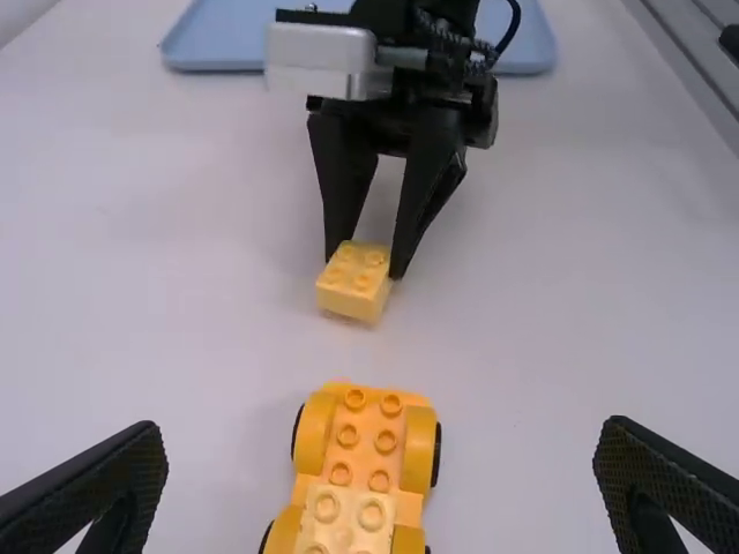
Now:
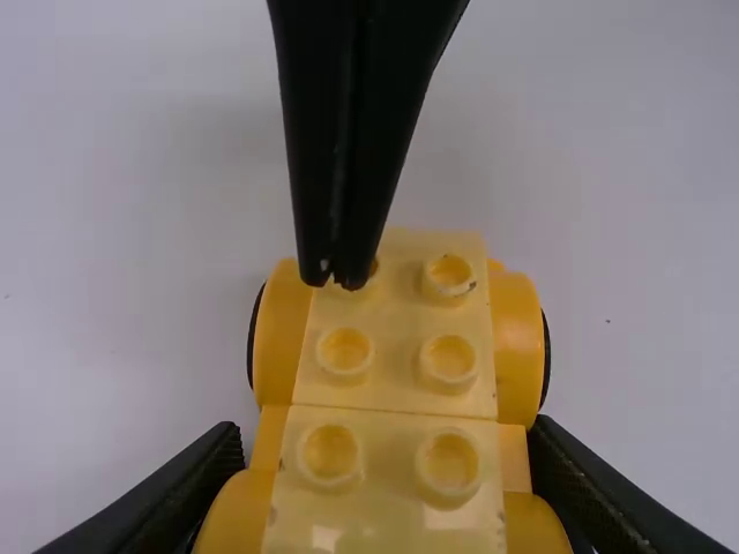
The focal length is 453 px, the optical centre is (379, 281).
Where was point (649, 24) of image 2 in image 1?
[587, 188]
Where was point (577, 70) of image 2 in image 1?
[530, 229]
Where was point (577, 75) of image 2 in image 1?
[529, 233]
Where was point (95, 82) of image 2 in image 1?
[217, 242]
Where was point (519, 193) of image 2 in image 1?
[478, 326]
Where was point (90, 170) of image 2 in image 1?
[221, 307]
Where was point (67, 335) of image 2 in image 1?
[219, 412]
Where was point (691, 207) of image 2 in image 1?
[588, 336]
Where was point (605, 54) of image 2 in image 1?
[552, 215]
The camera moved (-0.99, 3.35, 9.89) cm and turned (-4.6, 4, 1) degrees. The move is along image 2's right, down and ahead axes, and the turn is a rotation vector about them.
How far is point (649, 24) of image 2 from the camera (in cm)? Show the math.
Same point in image 1: (587, 188)
Lens distortion: small
Corrected for the turn = (587, 188) rotated by (4.6, -4, -1) degrees = (552, 149)
Disparity in y = 149 - 24 = 125 px
Pixels from centre = 149 - 281 = -132 px
Depth = (focal length × move down - pixels from centre × move ahead) / disparity = (453 × 3.35 - (-132) × 9.89) / 125 = (1517.55 - (-1305.48)) / 125 = 2823.03 / 125 = 22.6 cm
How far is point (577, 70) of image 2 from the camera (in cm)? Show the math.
Same point in image 1: (530, 229)
Lens distortion: small
Corrected for the turn = (530, 229) rotated by (4.6, -4, -1) degrees = (496, 191)
Disparity in y = 191 - 70 = 121 px
Pixels from centre = 191 - 281 = -90 px
Depth = (focal length × move down - pixels from centre × move ahead) / disparity = (453 × 3.35 - (-90) × 9.89) / 121 = (1517.55 - (-890.1)) / 121 = 2407.65 / 121 = 19.9 cm
